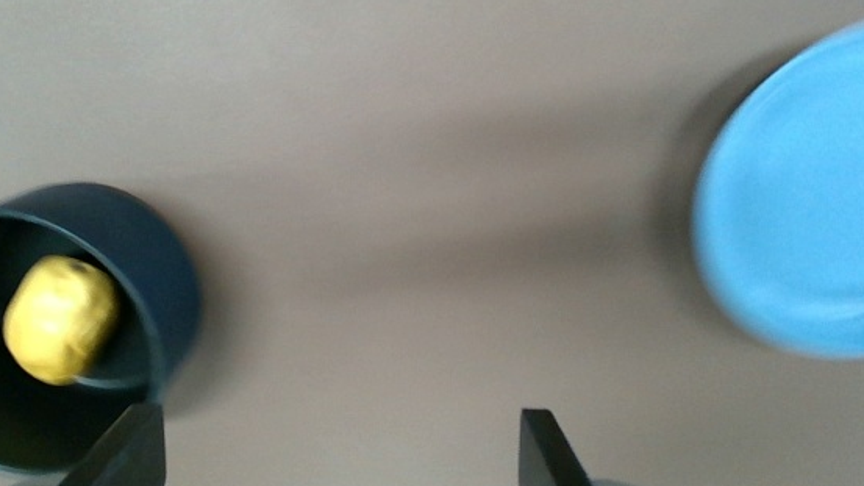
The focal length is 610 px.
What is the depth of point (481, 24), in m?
0.357
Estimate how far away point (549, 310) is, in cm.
40.0
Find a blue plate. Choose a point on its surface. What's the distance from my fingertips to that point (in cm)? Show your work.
Where the fingertips would meet: pixel (346, 419), depth ≈ 16.4 cm
Blue plate: pixel (786, 211), depth ≈ 36.5 cm
Forward = object depth - fingertip depth = 36.5 - 16.4 = 20.1 cm
Right of the fingertips ≈ 25.4 cm
Down from the fingertips ≈ -5.2 cm
Straight-line distance = √(forward² + right² + down²) = √(20.1² + 25.4² + (-5.2)²) = 32.8 cm
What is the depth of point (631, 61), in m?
0.356
